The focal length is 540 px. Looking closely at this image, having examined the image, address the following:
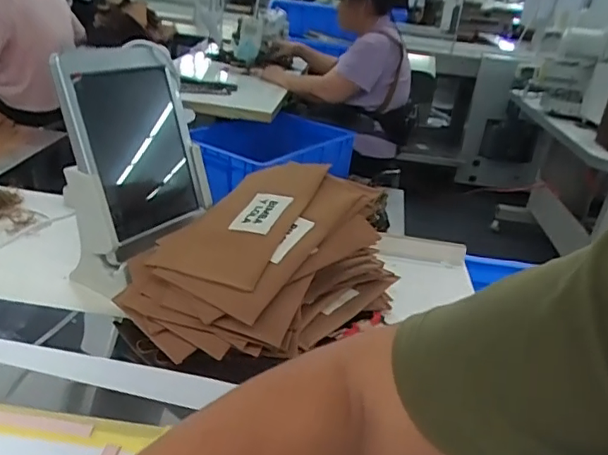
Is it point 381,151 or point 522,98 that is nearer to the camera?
point 381,151

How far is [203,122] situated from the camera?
67.37 inches

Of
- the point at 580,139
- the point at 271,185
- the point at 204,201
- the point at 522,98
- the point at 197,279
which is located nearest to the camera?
the point at 197,279

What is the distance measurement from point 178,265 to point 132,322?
68 millimetres

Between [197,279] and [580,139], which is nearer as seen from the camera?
[197,279]

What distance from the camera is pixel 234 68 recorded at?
2270 millimetres

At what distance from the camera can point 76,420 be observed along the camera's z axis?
385 mm

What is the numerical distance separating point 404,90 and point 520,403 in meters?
2.086

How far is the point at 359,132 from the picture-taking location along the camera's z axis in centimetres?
192.5

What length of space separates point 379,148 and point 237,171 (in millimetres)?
784

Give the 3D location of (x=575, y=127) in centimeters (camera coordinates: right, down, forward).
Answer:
(107.9, -40.0, 213.9)

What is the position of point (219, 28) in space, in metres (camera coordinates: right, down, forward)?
(-0.427, -1.002, 2.704)

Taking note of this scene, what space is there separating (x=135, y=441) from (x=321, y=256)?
21.1cm

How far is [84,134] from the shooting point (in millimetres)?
515

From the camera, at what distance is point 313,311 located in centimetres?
53.9

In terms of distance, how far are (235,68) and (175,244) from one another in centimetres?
191.4

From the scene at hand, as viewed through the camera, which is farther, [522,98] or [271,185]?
[522,98]

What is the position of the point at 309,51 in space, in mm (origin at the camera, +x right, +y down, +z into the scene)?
(24, -816, 2484)

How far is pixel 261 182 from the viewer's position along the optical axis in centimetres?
54.9

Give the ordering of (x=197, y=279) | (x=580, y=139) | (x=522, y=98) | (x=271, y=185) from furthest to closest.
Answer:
(x=522, y=98) > (x=580, y=139) > (x=271, y=185) > (x=197, y=279)

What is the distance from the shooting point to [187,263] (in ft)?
1.525

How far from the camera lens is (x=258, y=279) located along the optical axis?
452mm

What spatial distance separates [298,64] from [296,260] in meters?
2.119
